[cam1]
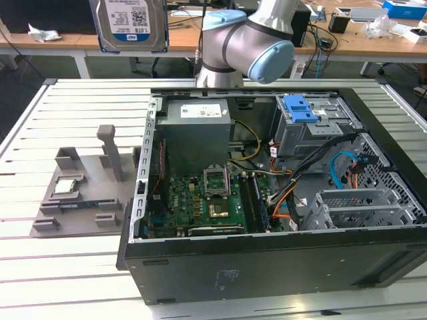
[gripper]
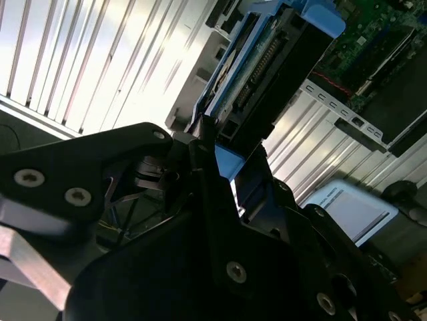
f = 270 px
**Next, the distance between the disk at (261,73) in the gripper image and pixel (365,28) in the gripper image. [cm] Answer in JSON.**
{"estimate_cm": 46.6}

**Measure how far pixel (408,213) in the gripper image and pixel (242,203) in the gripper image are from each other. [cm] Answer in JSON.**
{"estimate_cm": 67.5}

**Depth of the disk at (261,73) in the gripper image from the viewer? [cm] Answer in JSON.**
{"estimate_cm": 12.1}

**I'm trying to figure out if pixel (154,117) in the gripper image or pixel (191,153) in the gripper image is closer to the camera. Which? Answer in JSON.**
{"estimate": "pixel (191,153) in the gripper image"}

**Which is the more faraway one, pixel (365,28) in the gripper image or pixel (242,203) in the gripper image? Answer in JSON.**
{"estimate": "pixel (365,28) in the gripper image"}

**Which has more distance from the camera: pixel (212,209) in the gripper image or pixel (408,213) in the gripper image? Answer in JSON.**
{"estimate": "pixel (408,213) in the gripper image"}

